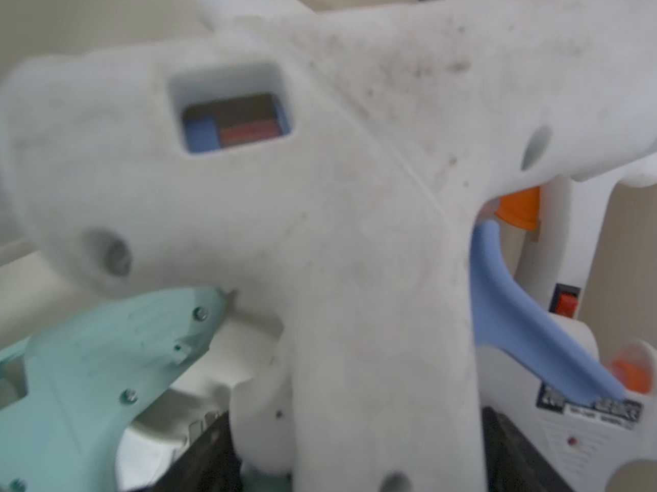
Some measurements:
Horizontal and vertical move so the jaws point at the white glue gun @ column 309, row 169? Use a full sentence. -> Getting the TCP in line with the white glue gun @ column 309, row 169 takes 9 mm to the left and 72 mm up.
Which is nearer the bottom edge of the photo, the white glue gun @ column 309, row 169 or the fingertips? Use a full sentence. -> The fingertips are nearer the bottom of the photo than the white glue gun @ column 309, row 169.
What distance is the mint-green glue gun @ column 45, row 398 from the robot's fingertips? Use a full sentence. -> From the fingertips, the distance to the mint-green glue gun @ column 45, row 398 comes to 102 mm.
